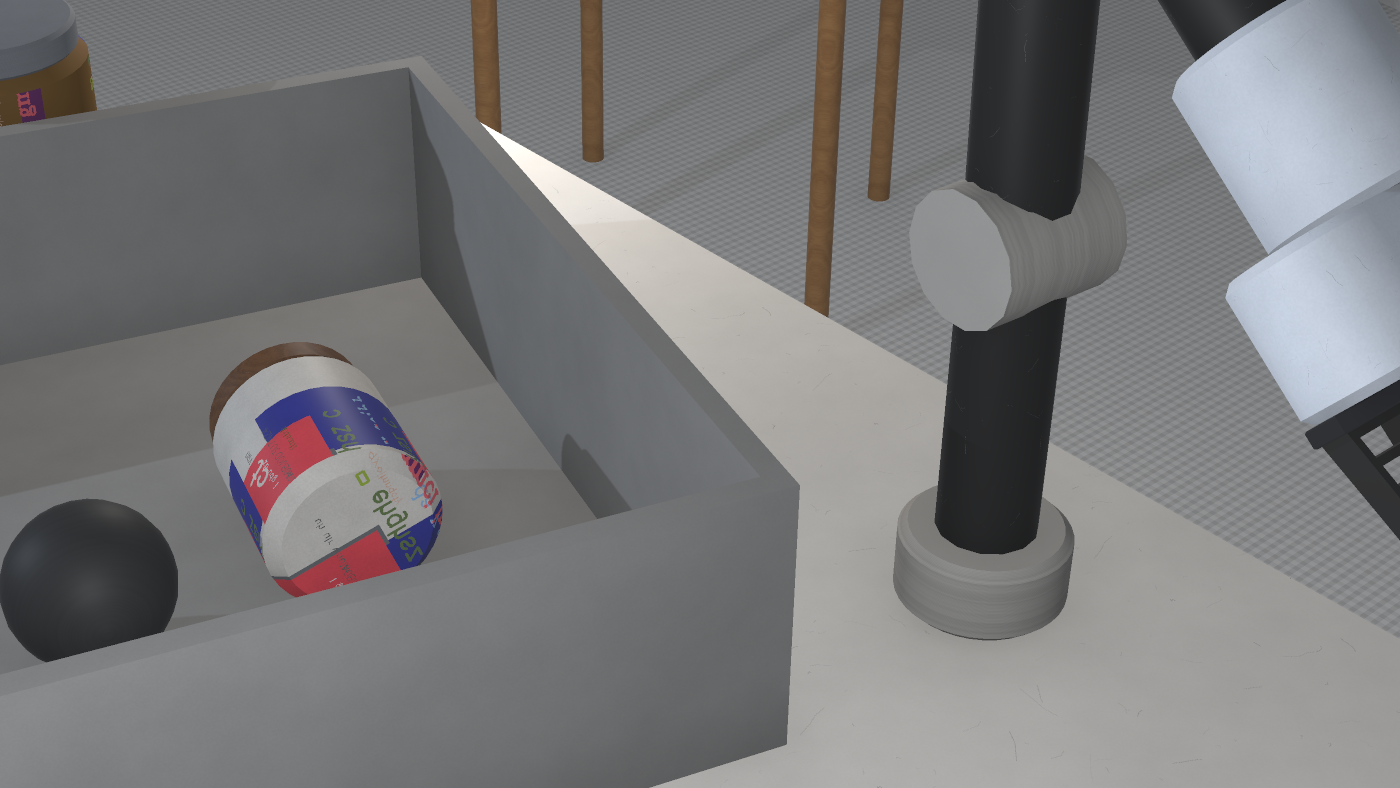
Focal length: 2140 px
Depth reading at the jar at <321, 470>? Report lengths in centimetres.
82.9
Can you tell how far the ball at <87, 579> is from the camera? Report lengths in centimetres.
79.4
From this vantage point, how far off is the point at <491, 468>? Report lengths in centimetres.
95.5
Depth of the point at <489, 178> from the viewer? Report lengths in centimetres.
95.7
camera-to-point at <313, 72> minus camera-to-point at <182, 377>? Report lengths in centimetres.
199.6
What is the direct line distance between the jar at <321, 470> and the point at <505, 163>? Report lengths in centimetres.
18.9
